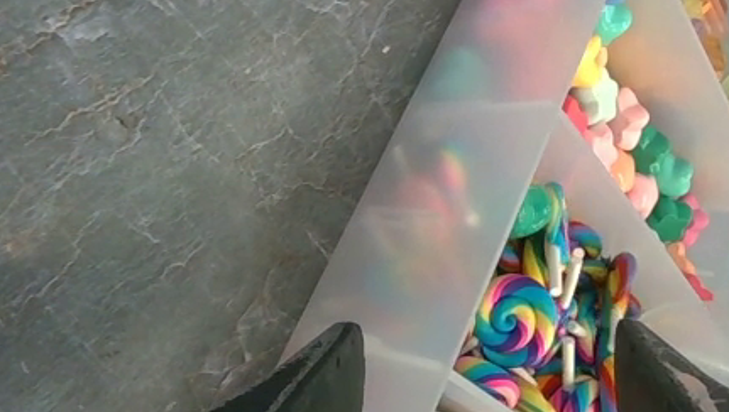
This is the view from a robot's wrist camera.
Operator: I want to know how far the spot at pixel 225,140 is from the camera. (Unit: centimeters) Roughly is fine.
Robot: 18 cm
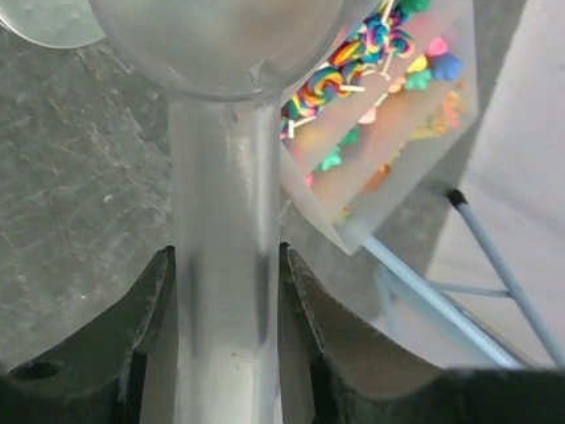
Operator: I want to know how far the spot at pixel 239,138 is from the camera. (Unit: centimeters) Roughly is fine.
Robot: 12 cm
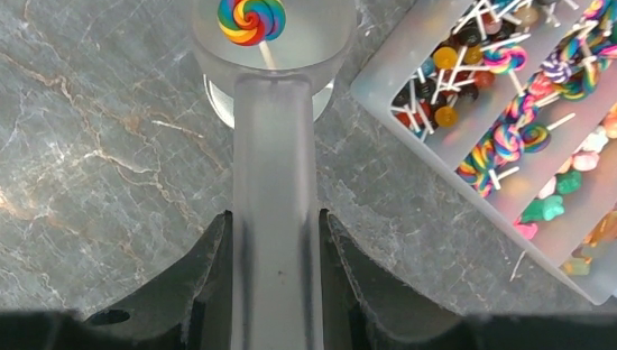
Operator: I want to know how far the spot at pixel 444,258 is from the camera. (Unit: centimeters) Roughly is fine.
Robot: 42 cm
